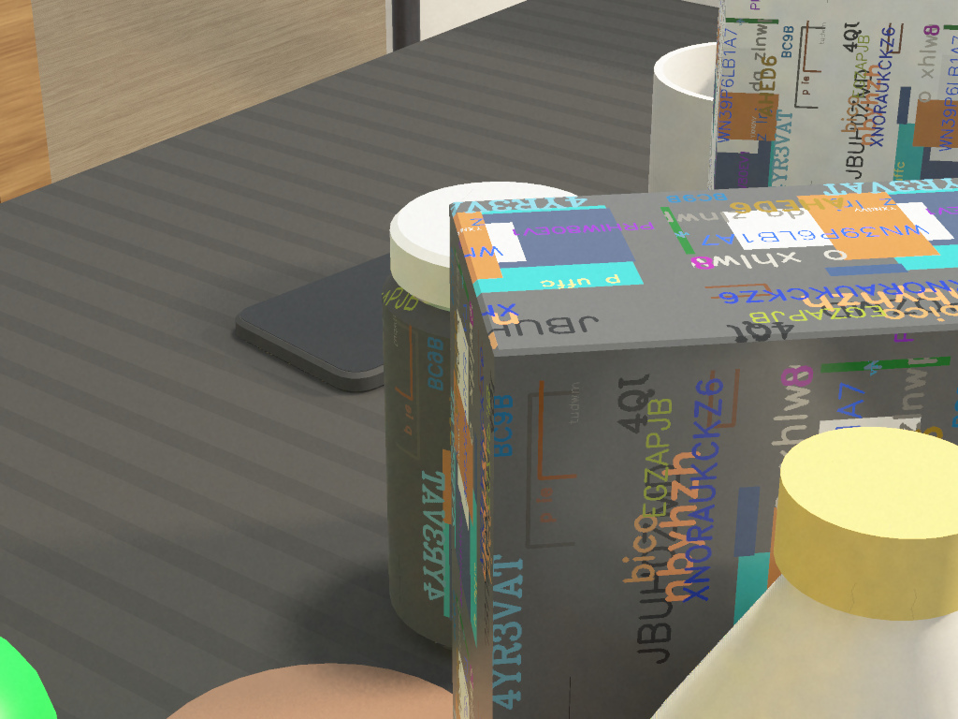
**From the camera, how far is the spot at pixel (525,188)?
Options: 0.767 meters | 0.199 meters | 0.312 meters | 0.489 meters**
0.489 meters

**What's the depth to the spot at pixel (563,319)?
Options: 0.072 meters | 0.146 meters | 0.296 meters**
0.296 meters

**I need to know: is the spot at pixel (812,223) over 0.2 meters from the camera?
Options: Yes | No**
Yes

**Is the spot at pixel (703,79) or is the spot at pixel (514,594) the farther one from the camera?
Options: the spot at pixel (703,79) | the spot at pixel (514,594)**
the spot at pixel (703,79)

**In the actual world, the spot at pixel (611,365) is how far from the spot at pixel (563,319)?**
0.012 meters

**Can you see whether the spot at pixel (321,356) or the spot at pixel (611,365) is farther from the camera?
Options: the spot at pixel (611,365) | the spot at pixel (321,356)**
the spot at pixel (321,356)

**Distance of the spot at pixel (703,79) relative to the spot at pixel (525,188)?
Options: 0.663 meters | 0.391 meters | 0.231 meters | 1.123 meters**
0.231 meters

